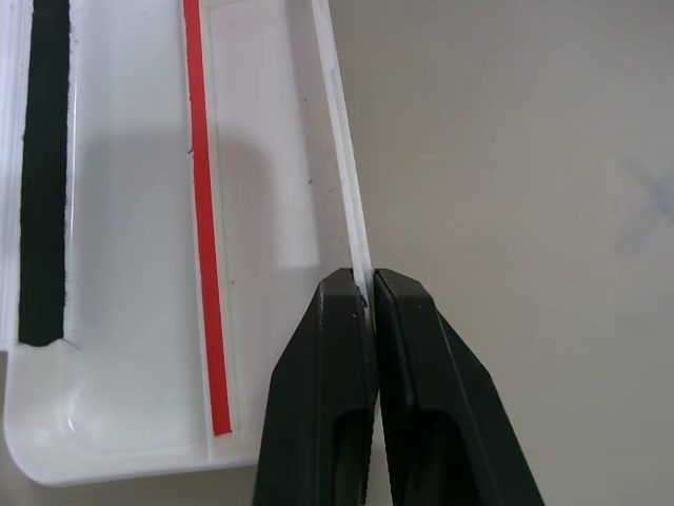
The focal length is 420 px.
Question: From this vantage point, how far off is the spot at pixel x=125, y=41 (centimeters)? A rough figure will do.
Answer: The spot at pixel x=125, y=41 sits about 14 cm away.

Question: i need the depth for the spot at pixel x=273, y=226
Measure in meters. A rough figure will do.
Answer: The depth is 0.12 m.

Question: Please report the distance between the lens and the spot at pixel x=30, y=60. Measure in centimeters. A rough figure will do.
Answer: Close to 13 cm.

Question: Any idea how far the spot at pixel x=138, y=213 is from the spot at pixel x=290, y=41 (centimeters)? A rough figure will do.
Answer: Around 7 cm, point to point.

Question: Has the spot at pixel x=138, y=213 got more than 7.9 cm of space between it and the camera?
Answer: Yes.

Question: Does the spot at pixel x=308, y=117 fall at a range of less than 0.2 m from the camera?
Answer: Yes.

